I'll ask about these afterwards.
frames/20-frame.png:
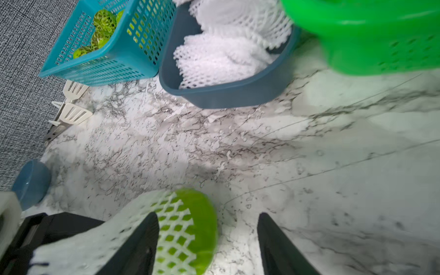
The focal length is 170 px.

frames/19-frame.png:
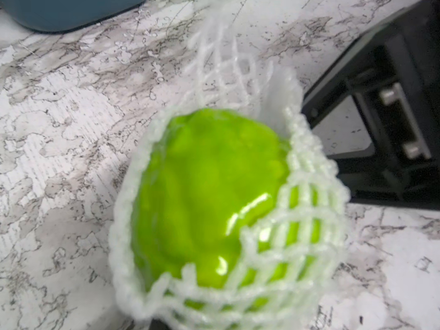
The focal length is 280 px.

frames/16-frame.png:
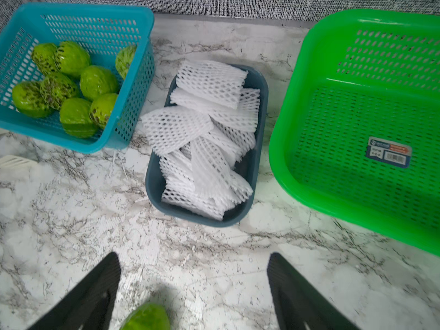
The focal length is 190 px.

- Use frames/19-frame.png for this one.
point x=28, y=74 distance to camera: 18 cm
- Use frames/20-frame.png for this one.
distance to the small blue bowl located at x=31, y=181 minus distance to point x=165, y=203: 21 cm
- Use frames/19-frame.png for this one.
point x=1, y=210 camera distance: 13 cm
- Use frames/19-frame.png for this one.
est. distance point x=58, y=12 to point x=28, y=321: 20 cm
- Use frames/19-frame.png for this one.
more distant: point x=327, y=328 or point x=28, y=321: point x=327, y=328
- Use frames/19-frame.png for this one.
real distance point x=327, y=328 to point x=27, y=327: 14 cm
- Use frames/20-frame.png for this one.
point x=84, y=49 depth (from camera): 39 cm
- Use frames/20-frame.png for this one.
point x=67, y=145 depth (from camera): 43 cm
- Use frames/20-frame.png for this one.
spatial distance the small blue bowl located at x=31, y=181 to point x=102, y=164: 21 cm
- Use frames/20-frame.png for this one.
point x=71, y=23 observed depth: 42 cm
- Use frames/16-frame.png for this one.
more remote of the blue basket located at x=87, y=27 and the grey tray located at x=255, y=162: the blue basket
